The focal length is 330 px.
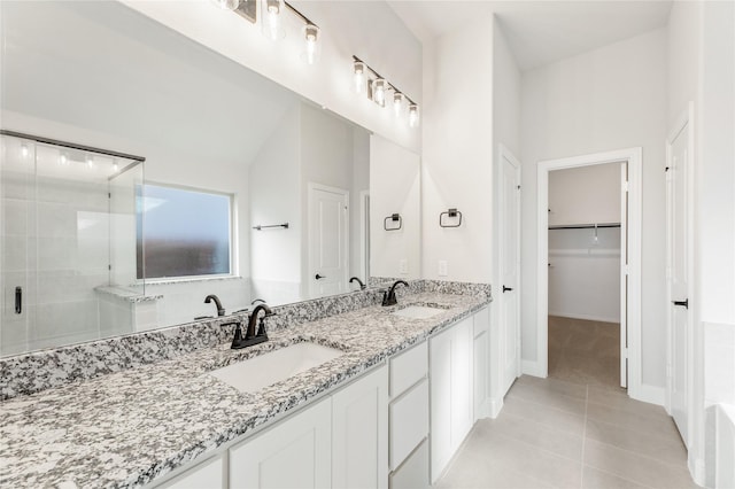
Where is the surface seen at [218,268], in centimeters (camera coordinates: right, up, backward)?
(-63, -10, -138)

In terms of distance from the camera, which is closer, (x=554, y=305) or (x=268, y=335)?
(x=268, y=335)

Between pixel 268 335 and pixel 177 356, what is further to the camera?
pixel 268 335

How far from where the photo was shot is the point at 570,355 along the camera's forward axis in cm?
383

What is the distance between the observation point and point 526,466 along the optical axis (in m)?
1.93

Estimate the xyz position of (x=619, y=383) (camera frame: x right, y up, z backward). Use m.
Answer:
(2.33, -1.29, -3.02)

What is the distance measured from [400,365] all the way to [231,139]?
4.01ft

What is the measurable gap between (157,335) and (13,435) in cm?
45

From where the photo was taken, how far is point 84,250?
97 cm

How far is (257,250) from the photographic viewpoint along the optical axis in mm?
1493

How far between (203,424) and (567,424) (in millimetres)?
2595

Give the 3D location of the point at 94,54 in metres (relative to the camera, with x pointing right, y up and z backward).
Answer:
(-0.84, 0.59, -1.01)

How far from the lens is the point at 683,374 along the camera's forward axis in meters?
2.09

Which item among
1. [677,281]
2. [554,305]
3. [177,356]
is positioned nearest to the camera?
[177,356]

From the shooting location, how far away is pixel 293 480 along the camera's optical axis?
3.00 feet

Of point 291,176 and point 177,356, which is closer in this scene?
point 177,356

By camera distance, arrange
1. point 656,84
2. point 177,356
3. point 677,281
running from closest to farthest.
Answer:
point 177,356, point 677,281, point 656,84

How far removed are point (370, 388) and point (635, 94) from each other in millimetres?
3370

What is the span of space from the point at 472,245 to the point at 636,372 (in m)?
1.83

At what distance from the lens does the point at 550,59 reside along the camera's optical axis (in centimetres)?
317

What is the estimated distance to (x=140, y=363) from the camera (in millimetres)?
1085

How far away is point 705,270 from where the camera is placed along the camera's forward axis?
1.72 meters

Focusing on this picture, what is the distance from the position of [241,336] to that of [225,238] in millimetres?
421
